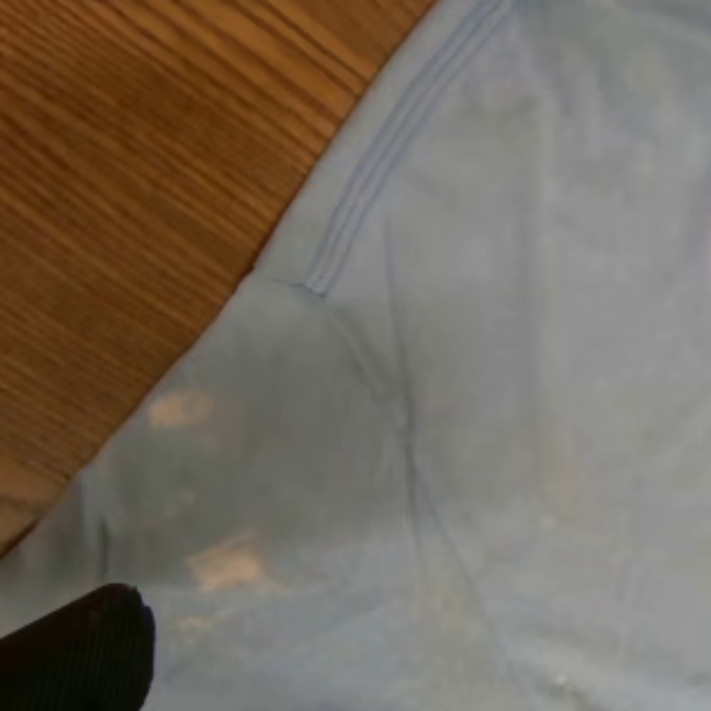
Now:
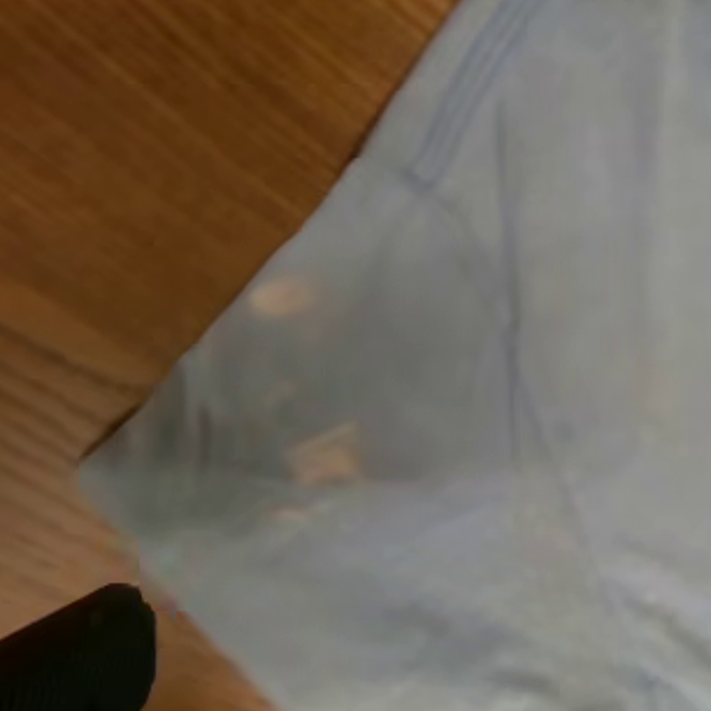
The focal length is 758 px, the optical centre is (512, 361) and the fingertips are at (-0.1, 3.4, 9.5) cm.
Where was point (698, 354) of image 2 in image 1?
[589, 440]
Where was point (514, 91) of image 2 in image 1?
[399, 206]
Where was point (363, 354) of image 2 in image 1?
[263, 459]
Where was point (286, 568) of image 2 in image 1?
[192, 676]
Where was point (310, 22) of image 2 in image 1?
[202, 149]
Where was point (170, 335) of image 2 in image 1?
[68, 451]
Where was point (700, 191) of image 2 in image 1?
[580, 290]
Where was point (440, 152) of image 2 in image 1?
[330, 264]
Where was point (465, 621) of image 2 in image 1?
out of view
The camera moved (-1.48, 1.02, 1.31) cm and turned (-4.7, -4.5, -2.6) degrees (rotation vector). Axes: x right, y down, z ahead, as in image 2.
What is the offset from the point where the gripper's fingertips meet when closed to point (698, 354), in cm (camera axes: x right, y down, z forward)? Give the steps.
Match in image 1: (589, 440)
Lens distortion: small
Without the rotation = (589, 440) rotated by (4.7, 4.5, 2.6) degrees = (647, 383)
Shift in x = 647 - 698 = -51 px
Pixels from centre = 647 - 512 = 135 px
Depth = (focal length * move right - pixels from centre * move ahead) / shift = (758 * (-1.48) - 135 * 1.31) / (-51) = (-1121.84 - 176.85) / (-51) = -1298.69 / (-51) = 25.5 cm
Right of the camera = (x - centre x) * depth / focal length = (698 - 512) * 25.5 / 758 = 6.3 cm
Down from the camera = (y - centre y) * depth / focal length = (354 - 361) * 25.5 / 758 = -0.2 cm
Offset = (right, down, depth) - fingertips = (6.3, -0.2, 25.5) - (-0.1, 3.4, 9.5) = (6.4, -3.6, 16.0) cm
If I closed now, would that point be between the fingertips? no
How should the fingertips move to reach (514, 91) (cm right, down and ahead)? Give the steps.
Match in image 1: (399, 206)
Lens distortion: small
Without the rotation = (399, 206) rotated by (4.7, 4.5, 2.6) degrees = (466, 138)
Shift in x = 466 - 514 = -48 px
Pixels from centre = 466 - 512 = -46 px
Depth = (focal length * move right - pixels from centre * move ahead) / shift = (758 * (-1.48) - (-46) * 1.31) / (-48) = (-1121.84 - (-60.26)) / (-48) = -1061.58 / (-48) = 22.1 cm
Right of the camera = (x - centre x) * depth / focal length = (514 - 512) * 22.1 / 758 = 0.1 cm
Down from the camera = (y - centre y) * depth / focal length = (91 - 361) * 22.1 / 758 = -7.9 cm
Offset = (right, down, depth) - fingertips = (0.1, -7.9, 22.1) - (-0.1, 3.4, 9.5) = (0.2, -11.3, 12.6) cm
If I closed now, would that point be between the fingertips? no
